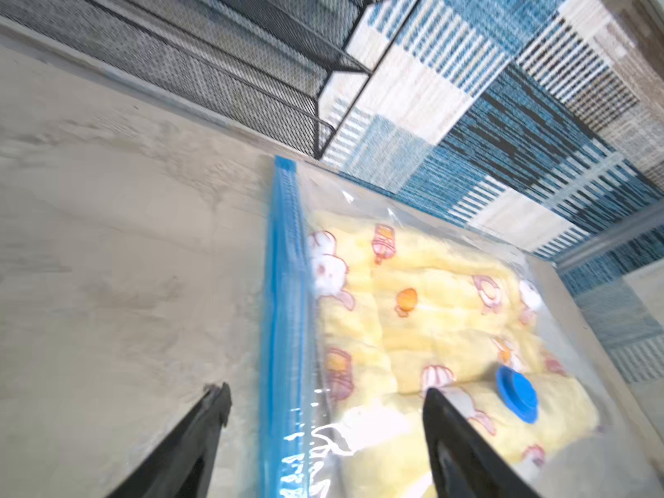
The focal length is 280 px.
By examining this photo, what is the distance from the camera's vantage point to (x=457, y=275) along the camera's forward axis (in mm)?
336

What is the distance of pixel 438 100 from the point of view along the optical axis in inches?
16.48

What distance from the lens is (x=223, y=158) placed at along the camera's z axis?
0.338 m

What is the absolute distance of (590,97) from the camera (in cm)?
42.7

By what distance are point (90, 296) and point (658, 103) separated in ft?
2.523

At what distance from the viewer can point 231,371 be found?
22.4 centimetres

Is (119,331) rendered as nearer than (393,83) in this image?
Yes

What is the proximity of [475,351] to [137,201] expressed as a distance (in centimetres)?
37.8

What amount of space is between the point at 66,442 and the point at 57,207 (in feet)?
0.543

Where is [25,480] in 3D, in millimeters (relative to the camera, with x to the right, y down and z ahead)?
(-165, 117, 149)

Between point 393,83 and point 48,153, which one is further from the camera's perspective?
point 393,83

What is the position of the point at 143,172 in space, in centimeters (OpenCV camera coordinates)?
(-19.1, -7.3, 27.7)

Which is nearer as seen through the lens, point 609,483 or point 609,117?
point 609,483

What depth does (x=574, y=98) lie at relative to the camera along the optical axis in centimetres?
42.8

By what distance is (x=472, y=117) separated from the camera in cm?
44.2

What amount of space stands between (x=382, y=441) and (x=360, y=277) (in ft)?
0.434

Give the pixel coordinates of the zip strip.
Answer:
(284, 302)

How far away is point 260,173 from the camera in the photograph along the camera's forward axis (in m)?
0.357
